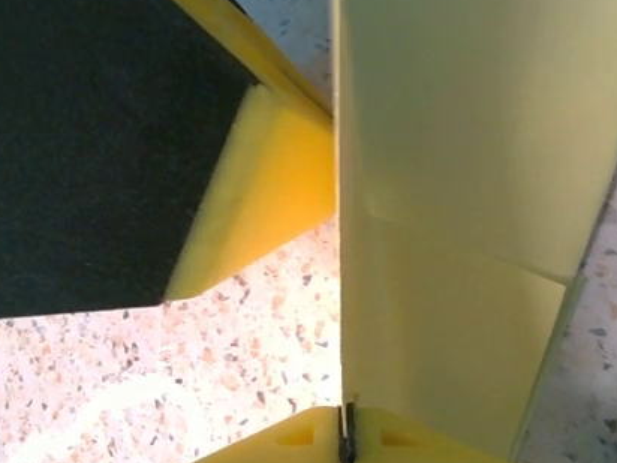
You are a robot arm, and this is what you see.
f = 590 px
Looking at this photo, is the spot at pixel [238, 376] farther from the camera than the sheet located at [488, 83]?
yes
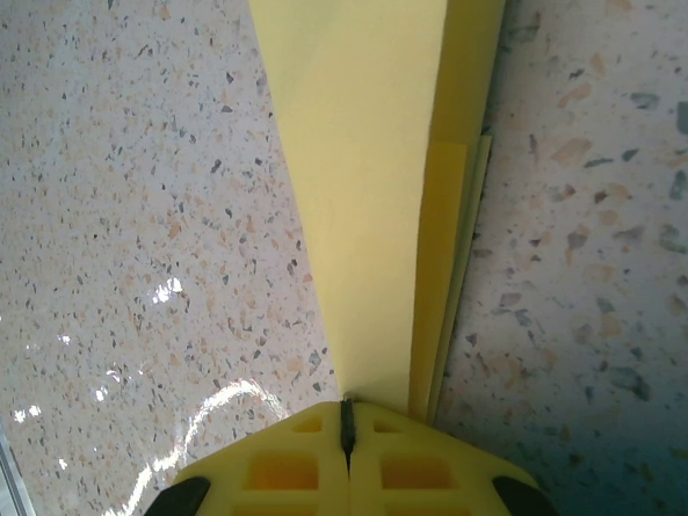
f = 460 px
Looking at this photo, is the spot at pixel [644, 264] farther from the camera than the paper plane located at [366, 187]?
no
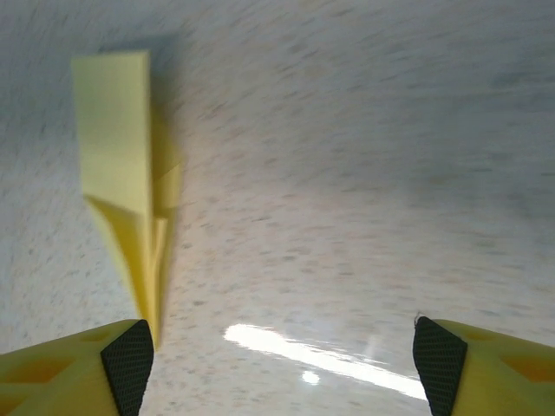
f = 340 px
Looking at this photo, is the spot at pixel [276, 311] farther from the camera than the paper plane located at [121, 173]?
no
